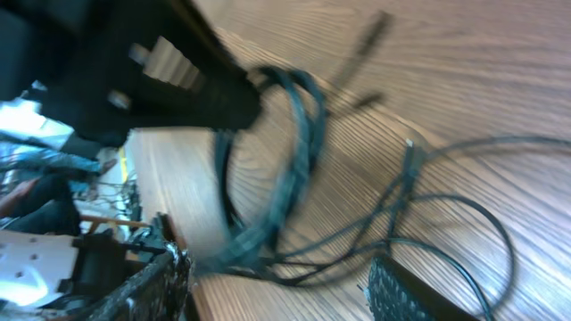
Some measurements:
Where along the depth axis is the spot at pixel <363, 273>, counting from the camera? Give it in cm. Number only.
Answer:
28.4
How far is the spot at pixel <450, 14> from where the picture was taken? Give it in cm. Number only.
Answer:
34.3
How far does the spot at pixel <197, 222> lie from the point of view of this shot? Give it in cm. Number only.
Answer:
48.5
